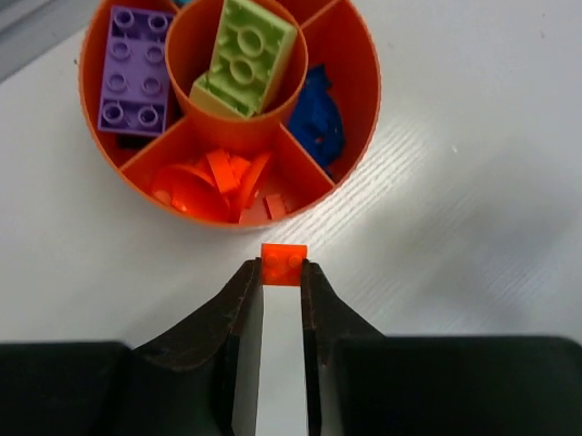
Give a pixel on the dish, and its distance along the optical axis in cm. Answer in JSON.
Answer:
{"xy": [369, 77], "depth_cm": 23.1}

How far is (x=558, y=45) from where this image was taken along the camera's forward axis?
347 millimetres

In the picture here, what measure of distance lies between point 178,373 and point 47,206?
0.920 feet

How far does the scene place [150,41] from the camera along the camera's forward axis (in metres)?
0.210

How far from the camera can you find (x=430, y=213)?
0.317 metres

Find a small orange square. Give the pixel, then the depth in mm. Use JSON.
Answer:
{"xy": [283, 263], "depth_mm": 144}

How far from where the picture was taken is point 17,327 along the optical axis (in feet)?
0.896

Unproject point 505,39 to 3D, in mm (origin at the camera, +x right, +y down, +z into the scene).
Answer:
(175, -146, 340)

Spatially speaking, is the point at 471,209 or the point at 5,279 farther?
the point at 471,209

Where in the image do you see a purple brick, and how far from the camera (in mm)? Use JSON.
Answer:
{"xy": [135, 69], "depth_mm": 208}

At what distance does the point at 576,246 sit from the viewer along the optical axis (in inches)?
13.03

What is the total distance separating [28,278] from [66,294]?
2.6cm

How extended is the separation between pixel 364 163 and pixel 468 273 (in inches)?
4.53

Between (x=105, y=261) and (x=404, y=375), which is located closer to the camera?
(x=404, y=375)

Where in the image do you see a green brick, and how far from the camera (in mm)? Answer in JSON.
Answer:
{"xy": [245, 53], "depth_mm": 200}

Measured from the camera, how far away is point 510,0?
13.57 inches

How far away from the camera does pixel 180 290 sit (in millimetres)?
288

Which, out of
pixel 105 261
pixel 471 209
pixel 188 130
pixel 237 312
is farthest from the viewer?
pixel 471 209

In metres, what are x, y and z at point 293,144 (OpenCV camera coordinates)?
(0.001, -0.037, 0.214)

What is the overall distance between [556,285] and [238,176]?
10.44 inches

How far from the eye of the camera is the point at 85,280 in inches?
11.07
